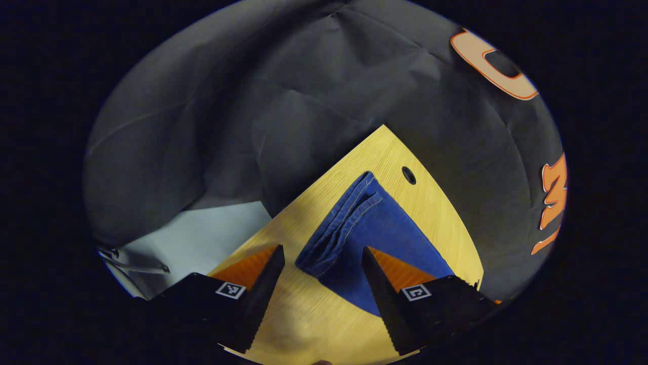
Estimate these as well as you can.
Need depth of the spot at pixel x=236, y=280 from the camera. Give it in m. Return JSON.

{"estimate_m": 0.073}

